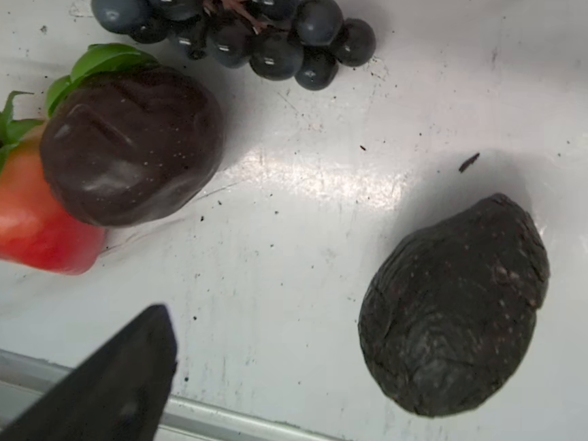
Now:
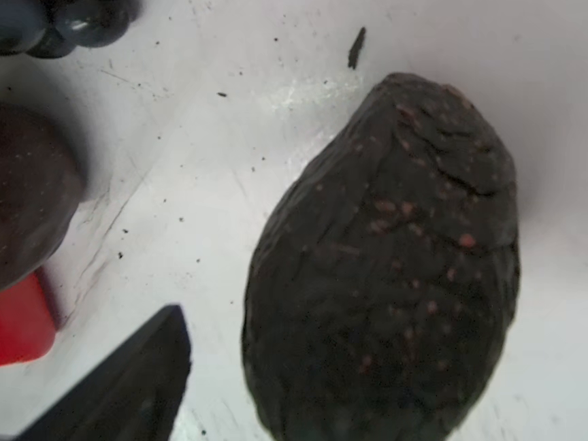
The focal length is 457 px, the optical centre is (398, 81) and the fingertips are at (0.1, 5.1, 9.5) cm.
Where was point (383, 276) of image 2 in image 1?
[493, 306]
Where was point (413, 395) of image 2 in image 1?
[489, 372]
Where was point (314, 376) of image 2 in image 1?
[447, 349]
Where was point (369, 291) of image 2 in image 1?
[484, 311]
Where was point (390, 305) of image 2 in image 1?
[493, 322]
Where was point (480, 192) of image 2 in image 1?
[541, 278]
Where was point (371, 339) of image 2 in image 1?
[480, 336]
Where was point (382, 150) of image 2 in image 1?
[507, 241]
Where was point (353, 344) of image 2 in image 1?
[473, 335]
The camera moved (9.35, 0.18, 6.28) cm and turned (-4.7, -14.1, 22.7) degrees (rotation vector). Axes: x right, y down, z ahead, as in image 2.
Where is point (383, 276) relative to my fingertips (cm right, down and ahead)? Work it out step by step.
Same point in image 1: (493, 306)
Lens distortion: small
Corrected for the turn = (493, 306) rotated by (4.7, 14.1, -22.7) degrees = (693, 203)
Shift in x = 693 - 383 = 310 px
Pixels from centre = 693 - 398 = 295 px
Depth = (focal length × move right - pixels from centre × move ahead) / shift = (457 × 9.35 - 295 × 6.28) / 310 = (4272.95 - 1852.6) / 310 = 2420.35 / 310 = 7.8 cm
Right of the camera ≈ -0.3 cm
Down from the camera ≈ 3.1 cm
From the fingertips = (right, down, depth) - fingertips = (-0.3, 3.1, 7.8) - (0.1, 5.1, 9.5) = (-0.4, -2.0, -1.7) cm
Is that point where the fingertips would close? no
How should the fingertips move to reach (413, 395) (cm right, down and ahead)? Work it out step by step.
Same point in image 1: (489, 372)
Lens distortion: small
Corrected for the turn = (489, 372) rotated by (4.7, 14.1, -22.7) degrees = (714, 269)
Shift in x = 714 - 413 = 301 px
Pixels from centre = 714 - 398 = 316 px
Depth = (focal length × move right - pixels from centre × move ahead) / shift = (457 × 9.35 - 316 × 6.28) / 301 = (4272.95 - 1984.48) / 301 = 2288.47 / 301 = 7.6 cm
Right of the camera ≈ 0.2 cm
Down from the camera ≈ 4.9 cm
From the fingertips = (right, down, depth) - fingertips = (0.2, 4.9, 7.6) - (0.1, 5.1, 9.5) = (0.1, -0.2, -1.9) cm
Is that point where the fingertips would close? maybe
